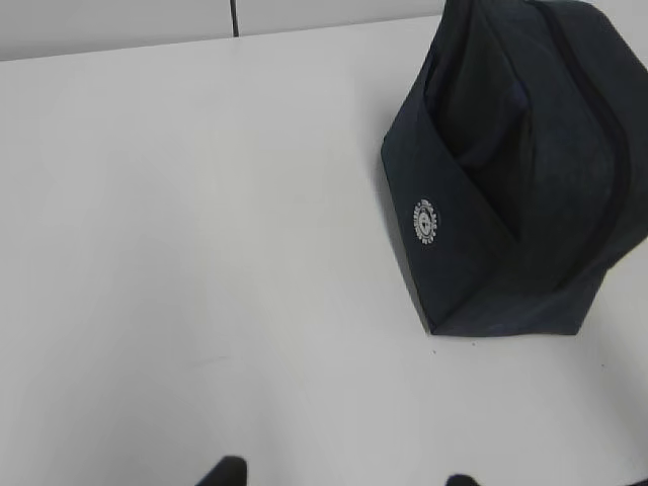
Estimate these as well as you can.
camera depth of pixel x=577, y=440 - 325 mm.
the lunch bag near x=516, y=182 depth - 257 mm.
camera-to-pixel x=328, y=238 distance - 391 mm.
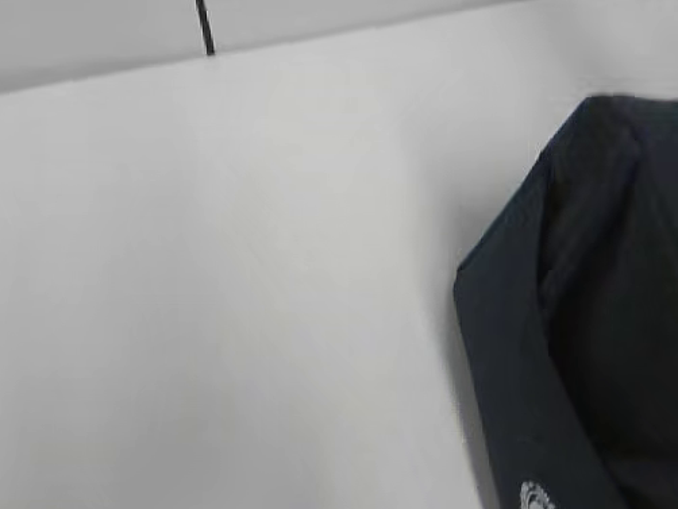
camera depth of pixel x=62, y=496 - 364 mm.
pixel x=137, y=462 depth - 369 mm.
camera-to-pixel x=172, y=349 distance - 390 mm.
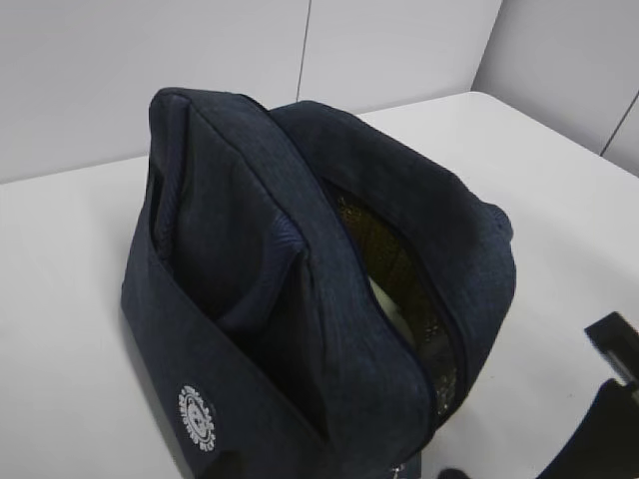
camera depth of pixel x=151, y=405 - 154 mm.
pixel x=154, y=406 depth - 154 mm.
